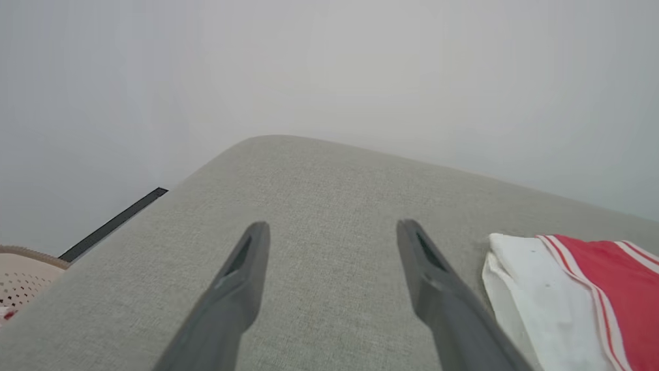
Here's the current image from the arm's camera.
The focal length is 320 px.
Question: distance from camera to the spot at pixel (132,240)? Spell it out.
Answer: twenty-nine centimetres

Question: distance from camera to the spot at pixel (517,327)? Spell it out.
Answer: twenty-two centimetres

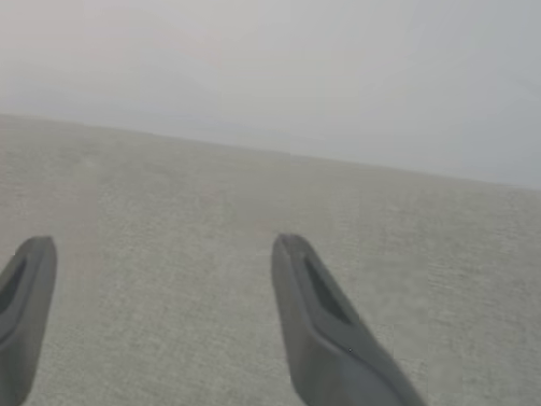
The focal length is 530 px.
Question: distance from camera to the spot at pixel (430,319)? Spell it out.
Answer: thirty centimetres

Question: distance from camera to the spot at pixel (470,95)? Spell it out.
Answer: fifty-five centimetres

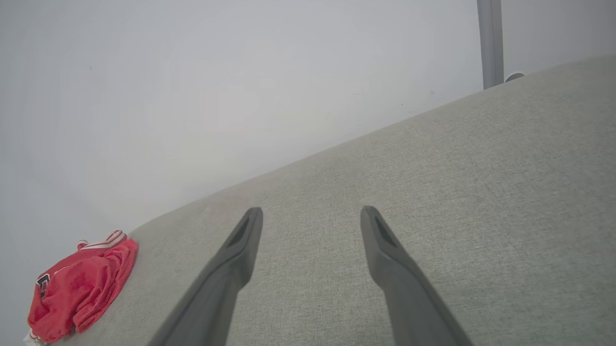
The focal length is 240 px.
Question: distance from camera to the spot at pixel (577,246)? Spell it out.
Answer: sixteen centimetres

Question: distance from camera to the spot at pixel (158,203)? Spell it out.
Answer: seventy-nine centimetres

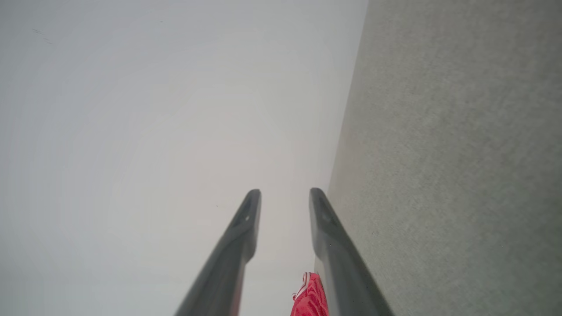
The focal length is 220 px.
Question: distance from camera to the spot at pixel (410,153)? Spell it out.
Answer: twenty centimetres

Question: distance from camera to the spot at pixel (225,94)? Spell it out.
Answer: fifty-five centimetres

